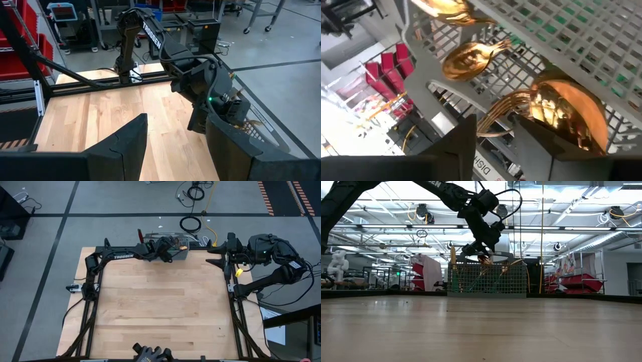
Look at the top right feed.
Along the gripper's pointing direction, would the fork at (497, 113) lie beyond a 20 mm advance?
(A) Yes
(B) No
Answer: A
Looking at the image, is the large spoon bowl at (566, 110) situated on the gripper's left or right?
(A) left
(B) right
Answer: B
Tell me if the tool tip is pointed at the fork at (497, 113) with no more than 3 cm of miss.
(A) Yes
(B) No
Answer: A
